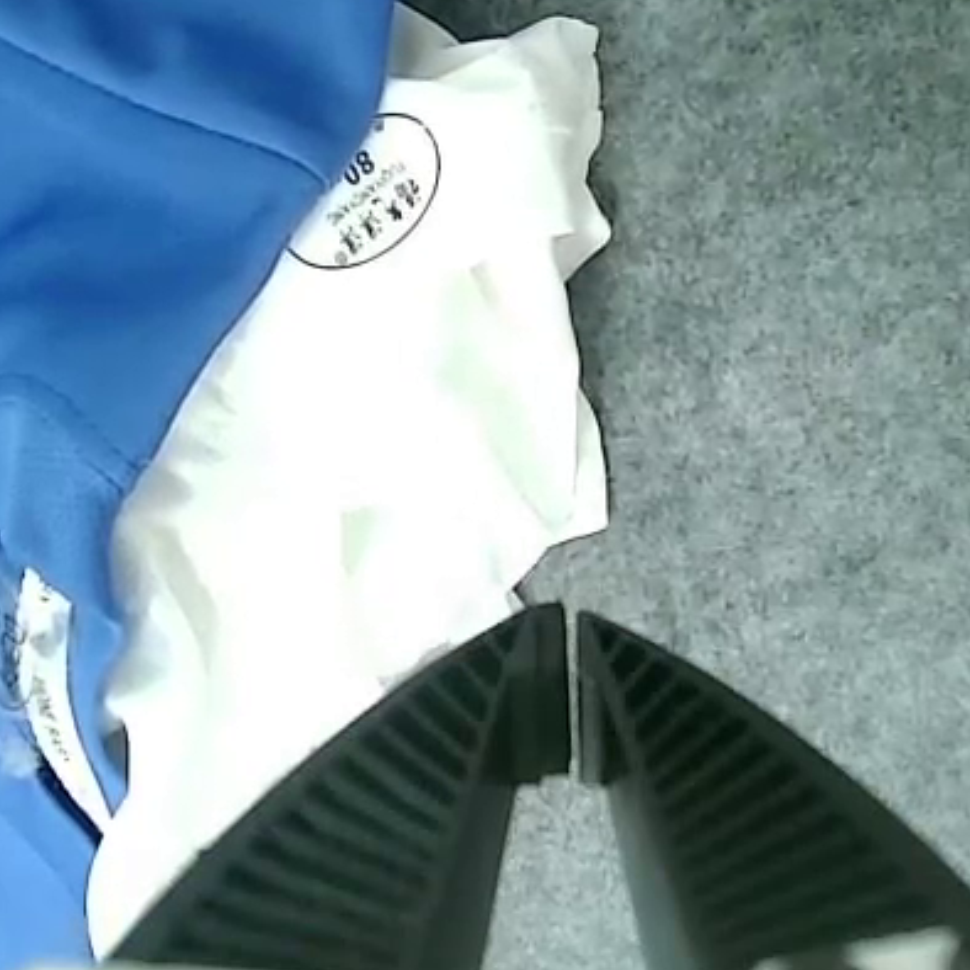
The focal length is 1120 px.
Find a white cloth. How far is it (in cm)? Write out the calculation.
Position in the image: (380, 451)
Edge pixels: (186, 401), (515, 585)
Span in the image = √((515 − 186)² + (585 − 401)²) = 377 px
True span ≈ 6.7 cm
Depth = focal length × true span ÷ span in the image = 1120 × 6.7 ÷ 377 = 19.9 cm
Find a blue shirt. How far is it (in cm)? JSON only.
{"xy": [119, 52], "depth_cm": 18.4}
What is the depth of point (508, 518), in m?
0.20
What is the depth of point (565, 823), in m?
0.26
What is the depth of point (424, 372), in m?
0.20
